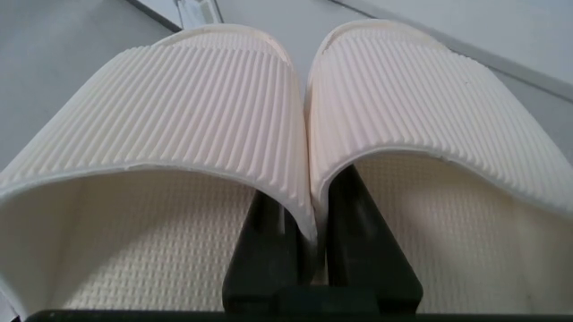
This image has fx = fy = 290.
1. depth of the spot at [458, 22]
Round it.
approx. 0.29 metres
2. I'd like to know which is nearer the camera: the spot at [477, 30] or the spot at [126, 43].
the spot at [477, 30]
3. How far away does the spot at [498, 28] sit from the point where this was shot? Round it.
approx. 0.28 metres
4. How far from the spot at [458, 22] is the spot at [126, 43]? Round it.
approx. 1.36 metres
5. What's the z-distance of the spot at [97, 63] from the camera? Round it.
approx. 1.24 metres
6. So how far is the spot at [97, 63] from the spot at [498, 28]? Round it.
approx. 1.43 metres
